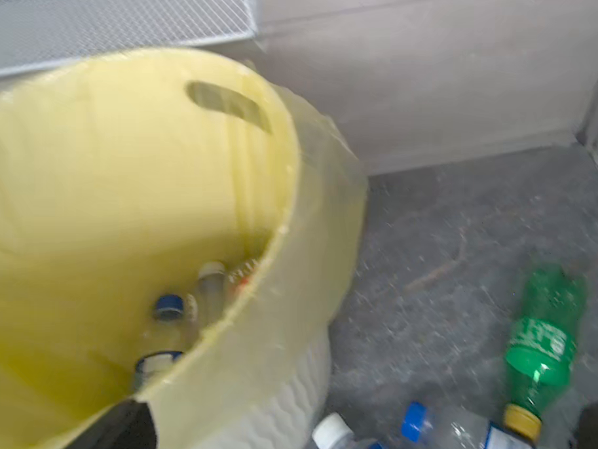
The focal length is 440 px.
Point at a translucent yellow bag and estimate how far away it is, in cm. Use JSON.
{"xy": [143, 165], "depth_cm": 40.1}
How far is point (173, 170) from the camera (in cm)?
41.1
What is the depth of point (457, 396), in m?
0.446
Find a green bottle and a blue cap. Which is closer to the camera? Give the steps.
Green bottle: at (554, 296), depth ≈ 44.4 cm
Blue cap: at (414, 419), depth ≈ 40.1 cm
Depths: 40.1 < 44.4
Answer: blue cap
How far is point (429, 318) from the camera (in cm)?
49.8
